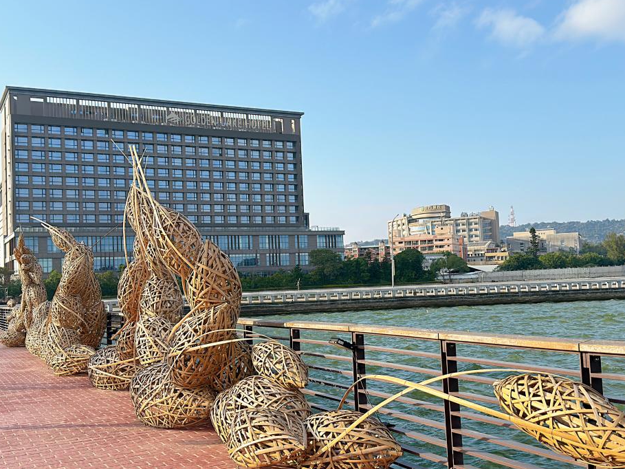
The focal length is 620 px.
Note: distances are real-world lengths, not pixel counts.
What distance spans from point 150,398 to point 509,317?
95.7 ft

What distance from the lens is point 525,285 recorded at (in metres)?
50.5

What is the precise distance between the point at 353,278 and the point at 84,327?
67316 millimetres

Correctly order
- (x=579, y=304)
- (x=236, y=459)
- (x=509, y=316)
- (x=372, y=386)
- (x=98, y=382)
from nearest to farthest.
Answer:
(x=236, y=459)
(x=98, y=382)
(x=372, y=386)
(x=509, y=316)
(x=579, y=304)

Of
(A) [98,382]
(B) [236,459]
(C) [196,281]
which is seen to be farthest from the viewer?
(A) [98,382]

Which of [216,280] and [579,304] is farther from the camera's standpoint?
[579,304]

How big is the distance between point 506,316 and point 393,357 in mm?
19831

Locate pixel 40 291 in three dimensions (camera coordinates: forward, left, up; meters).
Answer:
(15.54, 6.82, -1.45)

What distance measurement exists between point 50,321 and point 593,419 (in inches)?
403

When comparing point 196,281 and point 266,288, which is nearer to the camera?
point 196,281

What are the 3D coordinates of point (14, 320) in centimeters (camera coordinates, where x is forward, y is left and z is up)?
(1652, 797, -231)

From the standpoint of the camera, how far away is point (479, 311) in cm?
4015

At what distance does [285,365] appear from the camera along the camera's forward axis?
15.8 ft

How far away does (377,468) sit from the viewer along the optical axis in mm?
4332

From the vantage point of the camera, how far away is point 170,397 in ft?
19.5

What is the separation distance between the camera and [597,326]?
25.7 meters

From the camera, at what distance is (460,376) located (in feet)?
10.7

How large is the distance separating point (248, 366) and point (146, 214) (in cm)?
184

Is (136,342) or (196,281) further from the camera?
(136,342)

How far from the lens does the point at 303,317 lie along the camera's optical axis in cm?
4153

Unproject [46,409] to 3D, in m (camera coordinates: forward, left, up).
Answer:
(7.49, 3.23, -2.12)

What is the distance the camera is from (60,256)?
3093 inches

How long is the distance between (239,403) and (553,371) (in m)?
2.42
